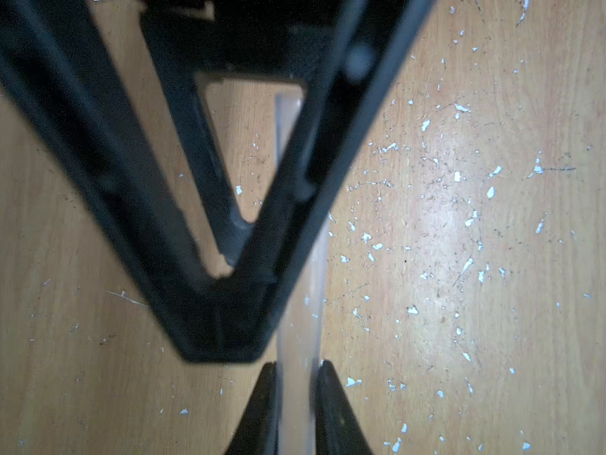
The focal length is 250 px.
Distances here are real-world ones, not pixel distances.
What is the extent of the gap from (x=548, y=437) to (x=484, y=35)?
318 mm

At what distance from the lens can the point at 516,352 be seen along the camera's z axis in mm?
213

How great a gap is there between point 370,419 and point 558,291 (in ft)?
0.600

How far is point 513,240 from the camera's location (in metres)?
0.220

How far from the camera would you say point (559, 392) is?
0.209m

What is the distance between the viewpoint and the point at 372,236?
224mm

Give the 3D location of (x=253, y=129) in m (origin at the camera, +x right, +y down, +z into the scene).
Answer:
(-0.045, -0.084, 0.234)

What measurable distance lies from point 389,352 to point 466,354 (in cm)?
6.1

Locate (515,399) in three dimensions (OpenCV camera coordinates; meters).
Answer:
(0.170, 0.129, 0.210)

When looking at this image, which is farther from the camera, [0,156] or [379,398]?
[0,156]

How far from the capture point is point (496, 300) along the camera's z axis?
216 millimetres

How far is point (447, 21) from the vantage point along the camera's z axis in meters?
0.236

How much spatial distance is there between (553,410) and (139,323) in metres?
0.352

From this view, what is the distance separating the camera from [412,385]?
0.701 ft

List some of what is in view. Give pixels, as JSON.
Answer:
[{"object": "clear test tube", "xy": [299, 339]}]

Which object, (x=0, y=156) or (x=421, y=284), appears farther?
(x=0, y=156)

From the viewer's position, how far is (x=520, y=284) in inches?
8.53
